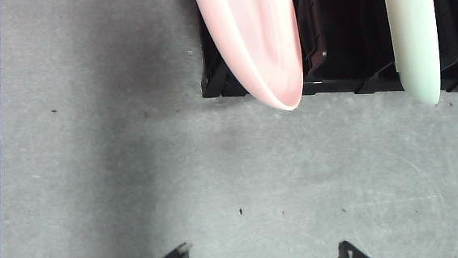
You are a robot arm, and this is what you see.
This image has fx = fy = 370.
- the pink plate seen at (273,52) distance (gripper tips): 27 cm
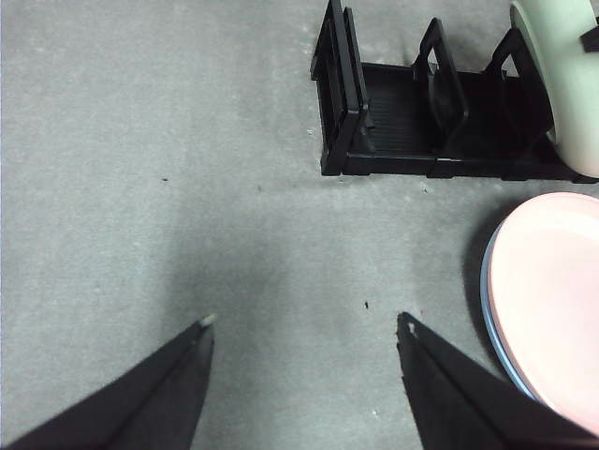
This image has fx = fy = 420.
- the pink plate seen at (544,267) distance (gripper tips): 31 cm
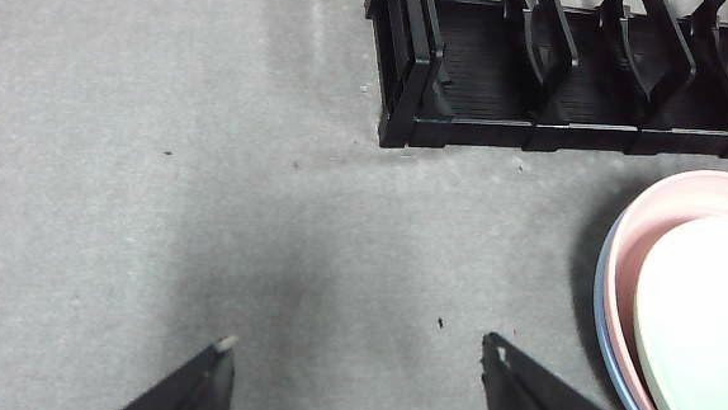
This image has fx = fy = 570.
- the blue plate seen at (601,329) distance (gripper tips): 23 cm
